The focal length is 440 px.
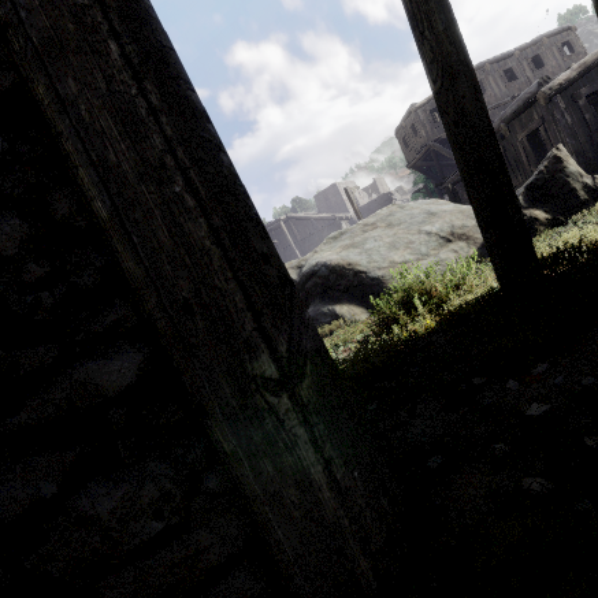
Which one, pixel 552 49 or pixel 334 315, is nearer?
pixel 334 315

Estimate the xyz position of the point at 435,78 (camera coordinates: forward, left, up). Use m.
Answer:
(4.35, -1.42, 2.25)

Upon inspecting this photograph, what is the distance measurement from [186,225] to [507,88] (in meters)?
32.3

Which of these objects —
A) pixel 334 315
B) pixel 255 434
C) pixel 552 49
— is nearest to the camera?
pixel 255 434

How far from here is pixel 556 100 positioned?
37.3ft

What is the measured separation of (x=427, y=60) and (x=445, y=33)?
0.29 meters

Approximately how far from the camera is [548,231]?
25.4 feet

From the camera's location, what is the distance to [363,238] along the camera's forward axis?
10313 millimetres

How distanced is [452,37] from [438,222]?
6.30 m

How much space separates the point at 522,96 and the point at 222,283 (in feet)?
46.9

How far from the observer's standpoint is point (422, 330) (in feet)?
16.1

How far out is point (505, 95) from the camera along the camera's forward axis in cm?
2728

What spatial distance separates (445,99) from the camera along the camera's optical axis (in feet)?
14.2

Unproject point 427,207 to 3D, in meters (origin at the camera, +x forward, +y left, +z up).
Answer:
(11.55, -3.51, 2.44)

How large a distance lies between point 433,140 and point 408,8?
27.2 m

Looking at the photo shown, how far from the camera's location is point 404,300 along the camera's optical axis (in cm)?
596

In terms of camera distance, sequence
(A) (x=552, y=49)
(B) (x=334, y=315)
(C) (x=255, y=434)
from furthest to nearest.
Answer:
1. (A) (x=552, y=49)
2. (B) (x=334, y=315)
3. (C) (x=255, y=434)

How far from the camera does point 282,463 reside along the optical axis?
141 cm

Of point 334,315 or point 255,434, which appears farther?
point 334,315

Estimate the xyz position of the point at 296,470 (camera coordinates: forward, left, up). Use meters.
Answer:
(1.41, 0.00, -0.54)

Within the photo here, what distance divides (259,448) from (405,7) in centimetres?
472

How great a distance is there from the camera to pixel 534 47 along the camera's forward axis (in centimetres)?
2748
